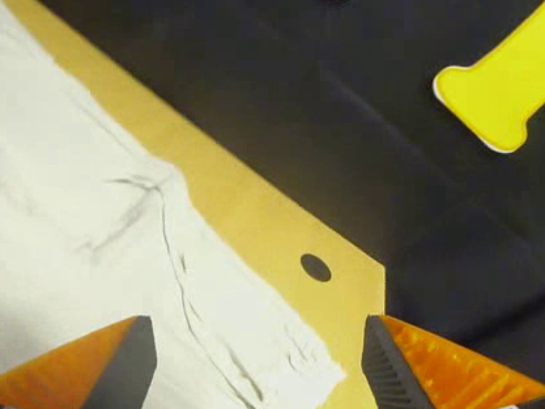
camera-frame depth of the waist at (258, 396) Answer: About 358 mm from the camera.
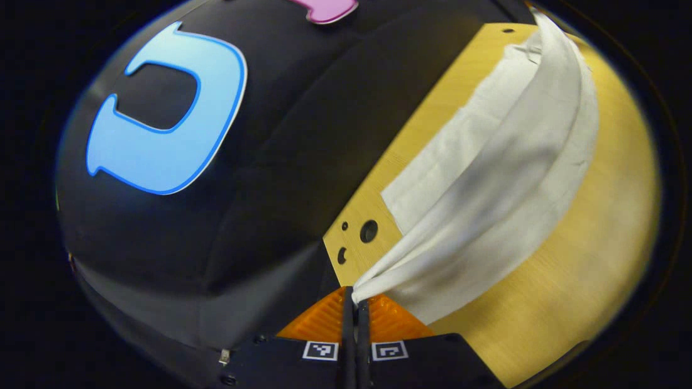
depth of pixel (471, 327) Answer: About 178 mm from the camera.
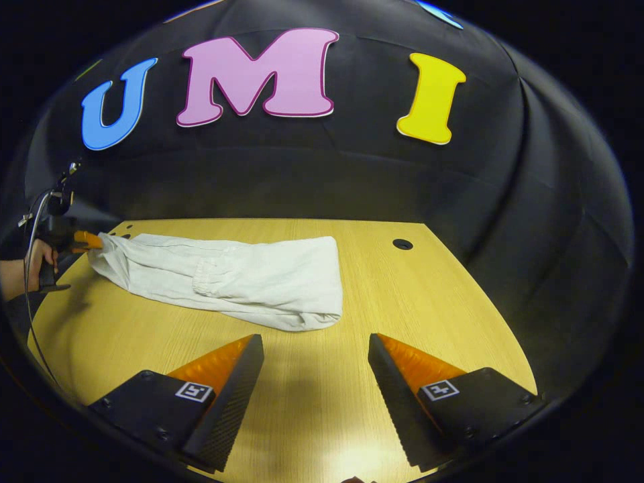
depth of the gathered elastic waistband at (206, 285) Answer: About 335 mm from the camera.
